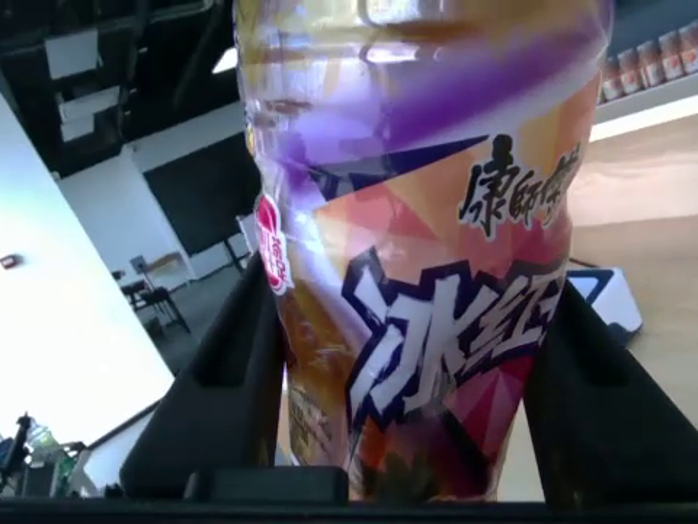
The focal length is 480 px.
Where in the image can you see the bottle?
(423, 249)

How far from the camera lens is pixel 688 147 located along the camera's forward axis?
56.7 cm

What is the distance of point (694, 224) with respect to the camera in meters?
0.56

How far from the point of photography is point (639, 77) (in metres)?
1.81

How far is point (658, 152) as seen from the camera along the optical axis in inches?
23.61

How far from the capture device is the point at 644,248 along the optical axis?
0.57 m

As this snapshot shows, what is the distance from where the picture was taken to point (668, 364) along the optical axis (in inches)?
15.17
